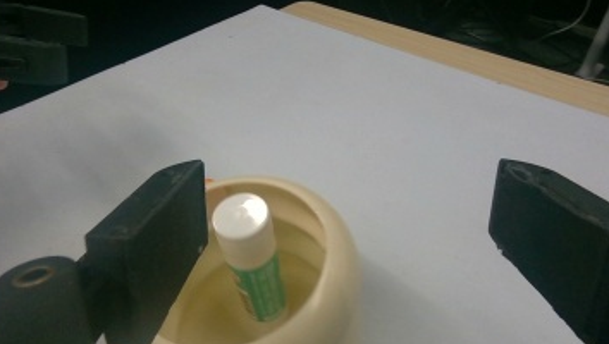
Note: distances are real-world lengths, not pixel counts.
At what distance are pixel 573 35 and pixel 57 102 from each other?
1.957 metres

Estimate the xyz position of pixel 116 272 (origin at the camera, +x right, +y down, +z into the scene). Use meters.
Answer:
(-0.032, 0.017, 0.064)

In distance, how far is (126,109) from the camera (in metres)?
0.419

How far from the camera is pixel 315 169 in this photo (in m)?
0.325

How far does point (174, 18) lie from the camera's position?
100.8 centimetres

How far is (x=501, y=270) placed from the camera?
0.796ft

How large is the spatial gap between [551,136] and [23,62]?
39.7 centimetres

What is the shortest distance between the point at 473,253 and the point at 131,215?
0.240 meters

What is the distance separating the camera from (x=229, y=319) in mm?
233

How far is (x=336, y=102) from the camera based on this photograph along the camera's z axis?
395mm

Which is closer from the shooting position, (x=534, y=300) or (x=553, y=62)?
(x=534, y=300)

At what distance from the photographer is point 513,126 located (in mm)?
341

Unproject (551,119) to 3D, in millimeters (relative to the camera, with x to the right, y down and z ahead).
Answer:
(234, -50, 344)

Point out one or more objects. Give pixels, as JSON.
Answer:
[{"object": "glue stick", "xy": [252, 257]}, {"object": "cream holder", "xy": [334, 272]}]

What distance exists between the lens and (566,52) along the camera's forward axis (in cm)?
155.9

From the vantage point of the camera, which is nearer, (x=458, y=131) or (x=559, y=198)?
(x=559, y=198)

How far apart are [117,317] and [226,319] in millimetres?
179

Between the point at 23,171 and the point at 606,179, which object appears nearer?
the point at 606,179
